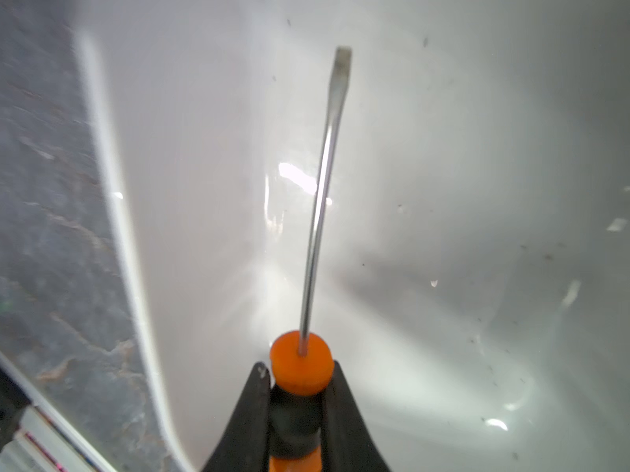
please estimate depth for pixel (482, 102)
Answer in centimeters.
Answer: 12.6 cm
please estimate depth for the screwdriver at (301, 360)
Answer in centimeters.
Answer: 8.0 cm
please estimate depth for pixel (496, 206)
Answer in centimeters.
Answer: 13.1 cm
please estimate depth for pixel (583, 222)
Answer in centimeters.
Answer: 12.9 cm
